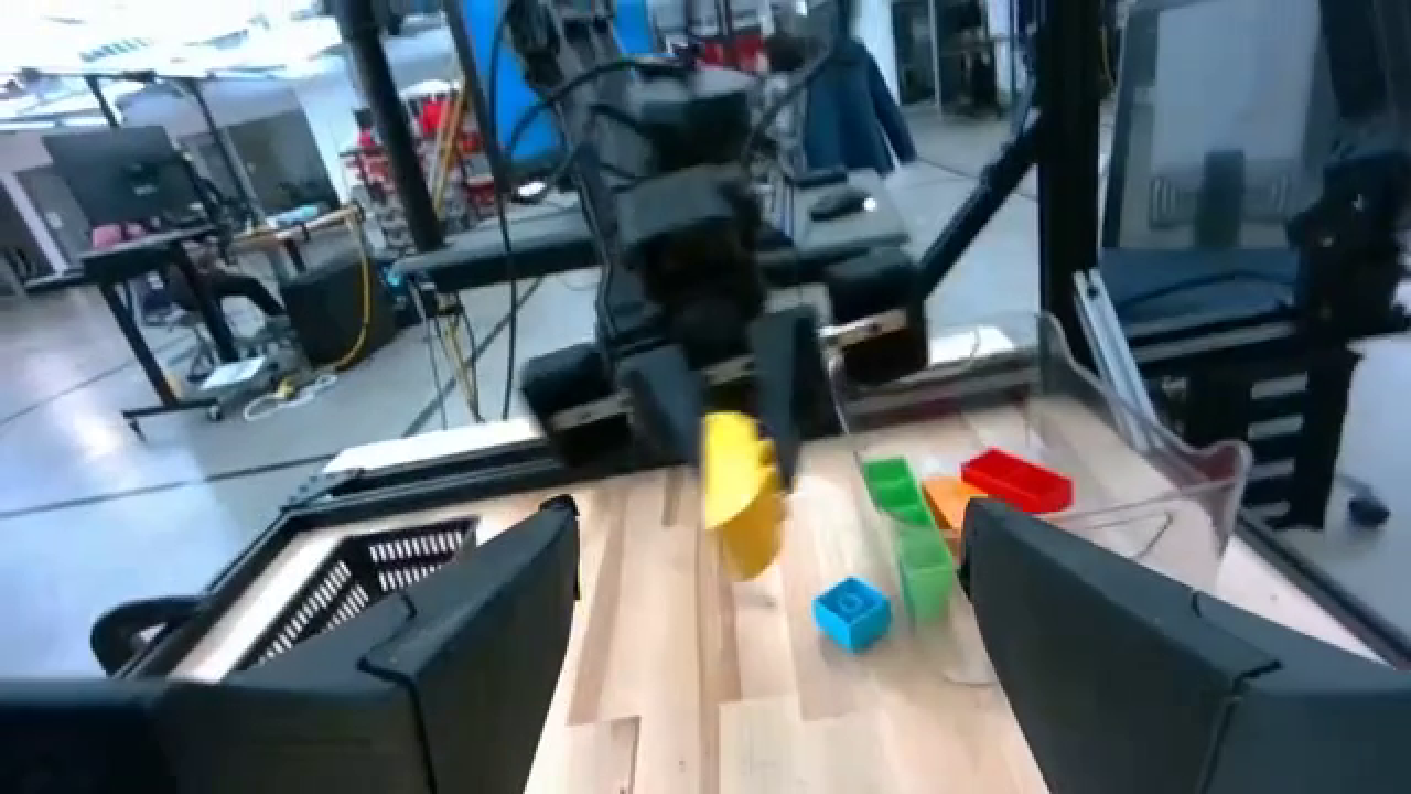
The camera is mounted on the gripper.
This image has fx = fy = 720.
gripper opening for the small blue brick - 3.9 centimeters
